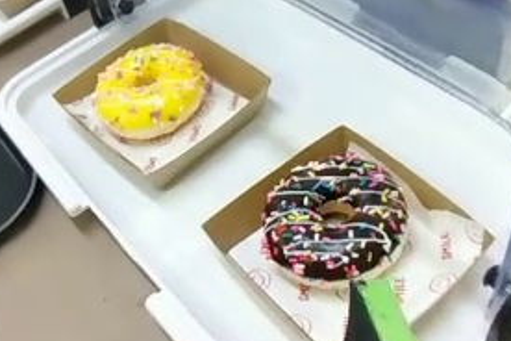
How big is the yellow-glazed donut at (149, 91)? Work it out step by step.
Physical size ≈ 9.1 cm
Edges: (106, 125), (195, 58)
Apparent size = sqrt((195 - 106)^2 + (125 - 58)^2) = 111 px
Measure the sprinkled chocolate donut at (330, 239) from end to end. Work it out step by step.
Physical size ≈ 9.1 cm
Edges: (263, 220), (406, 220)
Apparent size = 406 - 263 = 143 px
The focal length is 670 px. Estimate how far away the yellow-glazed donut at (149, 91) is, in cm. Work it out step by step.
Depth = focal length * physical size / apparent size = 670 * 9.1 / 111 = 54.9 cm
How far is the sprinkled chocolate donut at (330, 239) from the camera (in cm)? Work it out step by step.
Depth = focal length * physical size / apparent size = 670 * 9.1 / 143 = 42.6 cm
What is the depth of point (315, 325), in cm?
39.7
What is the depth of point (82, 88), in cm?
58.3
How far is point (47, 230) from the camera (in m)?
0.50
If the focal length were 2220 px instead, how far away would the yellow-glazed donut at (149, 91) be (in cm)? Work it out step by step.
Depth = focal length * physical size / apparent size = 2220 * 9.1 / 111 = 182.0 cm
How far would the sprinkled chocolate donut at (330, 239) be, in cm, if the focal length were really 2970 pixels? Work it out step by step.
Depth = focal length * physical size / apparent size = 2970 * 9.1 / 143 = 189.0 cm
